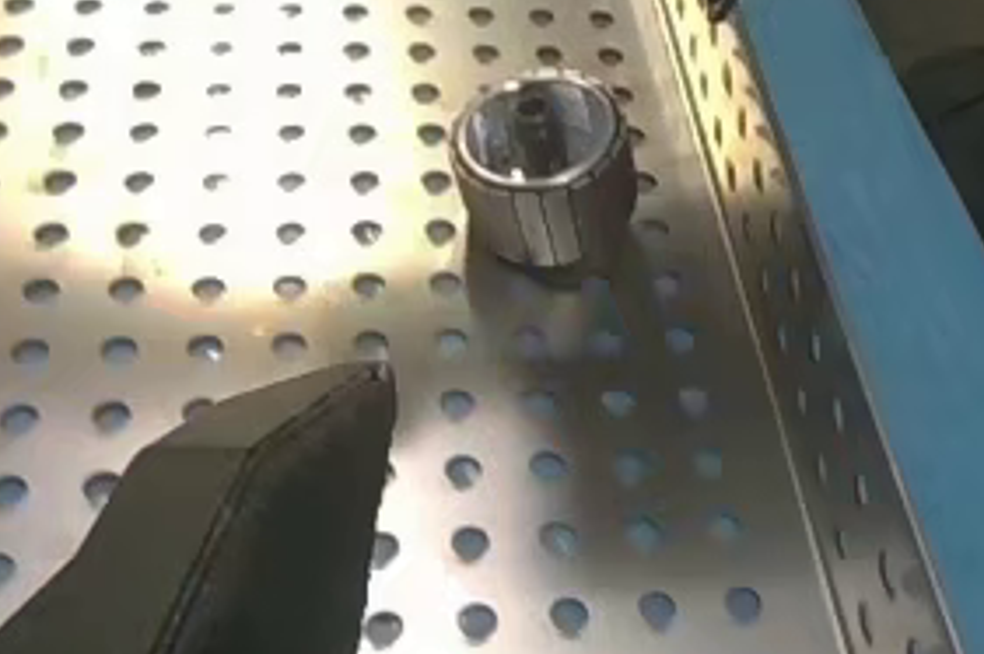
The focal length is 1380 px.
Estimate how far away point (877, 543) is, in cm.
21.1
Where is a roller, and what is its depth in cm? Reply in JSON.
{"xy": [544, 180], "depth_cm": 25.6}
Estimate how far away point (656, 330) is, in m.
0.264
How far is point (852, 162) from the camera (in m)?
0.312
